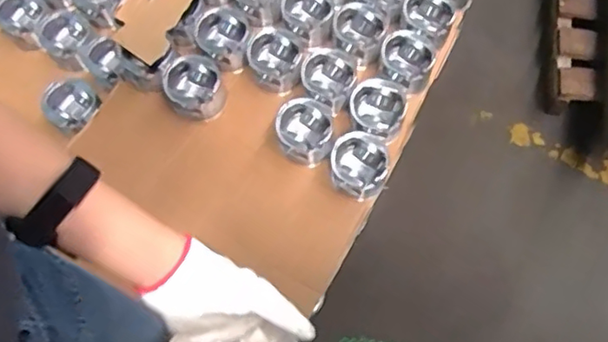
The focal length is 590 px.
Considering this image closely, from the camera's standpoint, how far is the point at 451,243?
4.636 feet

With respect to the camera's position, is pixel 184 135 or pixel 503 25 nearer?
pixel 184 135

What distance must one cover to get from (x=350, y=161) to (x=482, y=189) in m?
0.473

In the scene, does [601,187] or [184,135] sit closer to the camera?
[184,135]

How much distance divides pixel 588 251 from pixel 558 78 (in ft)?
1.476

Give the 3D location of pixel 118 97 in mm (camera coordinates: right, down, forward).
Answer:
(-395, -158, 1300)

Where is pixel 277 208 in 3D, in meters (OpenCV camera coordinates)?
(-0.051, 0.076, 1.184)

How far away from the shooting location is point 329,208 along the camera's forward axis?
1182 mm

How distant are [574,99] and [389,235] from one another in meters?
0.591

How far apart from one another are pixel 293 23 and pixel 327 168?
324 mm

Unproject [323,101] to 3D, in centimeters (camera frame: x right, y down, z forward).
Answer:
(4.1, -14.0, 118.8)

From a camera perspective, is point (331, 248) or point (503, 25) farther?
point (503, 25)

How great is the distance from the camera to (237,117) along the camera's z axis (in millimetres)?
1261

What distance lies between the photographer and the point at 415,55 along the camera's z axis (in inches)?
48.68

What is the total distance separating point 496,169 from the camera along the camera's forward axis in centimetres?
148.4

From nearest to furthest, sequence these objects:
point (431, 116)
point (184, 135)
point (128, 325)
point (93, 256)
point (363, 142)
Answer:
1. point (93, 256)
2. point (128, 325)
3. point (363, 142)
4. point (184, 135)
5. point (431, 116)

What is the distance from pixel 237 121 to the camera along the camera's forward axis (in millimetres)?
1258

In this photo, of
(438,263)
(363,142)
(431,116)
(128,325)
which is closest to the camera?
(128,325)

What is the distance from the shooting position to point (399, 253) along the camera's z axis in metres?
1.402

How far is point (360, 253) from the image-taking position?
139.1cm

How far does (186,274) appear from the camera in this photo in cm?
47.9

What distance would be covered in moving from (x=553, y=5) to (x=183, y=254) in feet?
4.776

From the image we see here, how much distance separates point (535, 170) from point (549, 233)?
0.170 meters
